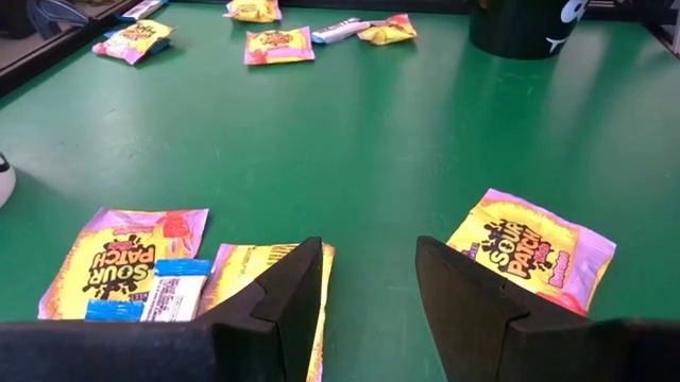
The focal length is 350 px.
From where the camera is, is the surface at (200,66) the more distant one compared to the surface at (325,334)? yes
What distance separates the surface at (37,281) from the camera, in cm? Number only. 20.5
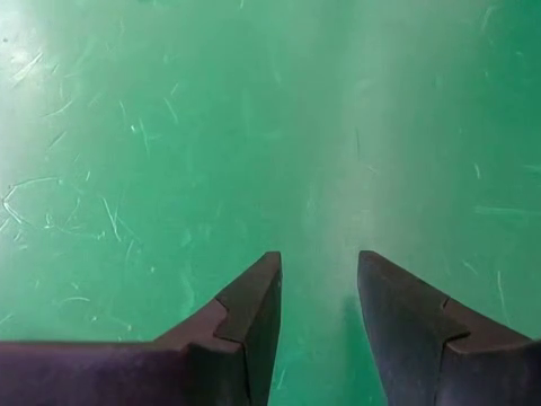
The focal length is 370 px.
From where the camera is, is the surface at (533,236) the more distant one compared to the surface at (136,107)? no
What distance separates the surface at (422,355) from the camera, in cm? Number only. 6.5
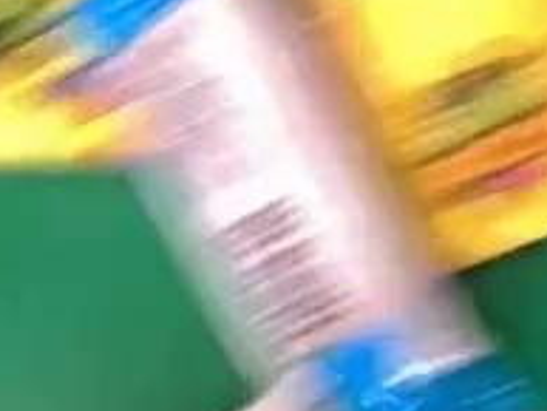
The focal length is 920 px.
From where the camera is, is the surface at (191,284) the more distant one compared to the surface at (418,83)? yes
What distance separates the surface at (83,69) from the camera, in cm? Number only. 17.0
